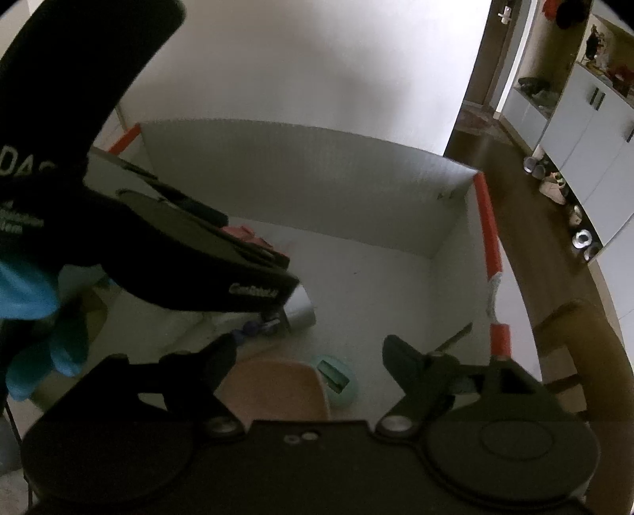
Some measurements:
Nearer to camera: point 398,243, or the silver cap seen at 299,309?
The silver cap seen at 299,309.
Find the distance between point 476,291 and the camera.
14.8 cm.
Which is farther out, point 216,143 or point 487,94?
Point 487,94.
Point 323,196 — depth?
23.3 cm.
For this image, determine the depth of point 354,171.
20.7 cm.
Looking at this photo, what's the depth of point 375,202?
22.4 cm.
